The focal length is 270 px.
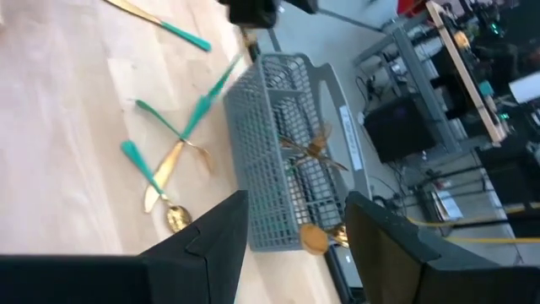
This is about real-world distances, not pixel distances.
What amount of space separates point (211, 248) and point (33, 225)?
368 millimetres

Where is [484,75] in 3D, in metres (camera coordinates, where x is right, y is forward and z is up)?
(1.704, 2.154, 0.618)

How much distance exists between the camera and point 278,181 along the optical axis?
0.394 m

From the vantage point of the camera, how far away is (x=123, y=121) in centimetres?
41.2

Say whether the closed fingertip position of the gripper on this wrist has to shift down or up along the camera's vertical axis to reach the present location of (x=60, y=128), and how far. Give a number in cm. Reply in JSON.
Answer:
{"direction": "up", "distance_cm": 5.1}

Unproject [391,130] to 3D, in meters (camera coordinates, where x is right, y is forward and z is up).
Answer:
(1.016, 2.291, 0.190)

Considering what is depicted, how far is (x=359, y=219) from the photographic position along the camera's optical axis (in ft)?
0.300

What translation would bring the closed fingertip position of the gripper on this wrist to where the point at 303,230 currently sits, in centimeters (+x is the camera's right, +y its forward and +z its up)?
(3.2, 25.2, -8.4)

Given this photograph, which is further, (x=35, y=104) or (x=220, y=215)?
(x=35, y=104)

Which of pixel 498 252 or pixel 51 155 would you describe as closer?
pixel 51 155

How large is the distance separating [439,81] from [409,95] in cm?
38.8

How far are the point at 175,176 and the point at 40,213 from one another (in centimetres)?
17.0

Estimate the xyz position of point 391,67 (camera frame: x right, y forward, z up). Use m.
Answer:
(1.172, 2.655, 0.841)

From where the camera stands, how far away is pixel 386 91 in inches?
109.38

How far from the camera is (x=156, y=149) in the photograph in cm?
43.0

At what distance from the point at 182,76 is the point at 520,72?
261.8 cm

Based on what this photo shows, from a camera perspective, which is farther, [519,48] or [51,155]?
[519,48]

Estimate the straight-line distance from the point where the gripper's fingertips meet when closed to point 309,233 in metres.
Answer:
0.259

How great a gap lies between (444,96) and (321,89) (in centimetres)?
239.6

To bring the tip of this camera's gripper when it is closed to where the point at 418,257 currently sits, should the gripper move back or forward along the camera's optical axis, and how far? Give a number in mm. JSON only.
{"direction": "back", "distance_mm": 47}

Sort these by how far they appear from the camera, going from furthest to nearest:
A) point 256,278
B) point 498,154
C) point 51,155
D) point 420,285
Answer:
point 498,154 > point 256,278 > point 51,155 > point 420,285

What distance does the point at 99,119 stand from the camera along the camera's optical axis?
391 millimetres

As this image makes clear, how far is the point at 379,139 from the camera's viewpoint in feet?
7.804

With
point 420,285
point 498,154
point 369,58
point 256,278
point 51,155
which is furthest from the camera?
point 369,58

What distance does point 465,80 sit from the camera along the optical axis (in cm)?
203.9

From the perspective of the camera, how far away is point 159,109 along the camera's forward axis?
45.6 cm

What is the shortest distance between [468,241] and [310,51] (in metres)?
2.391
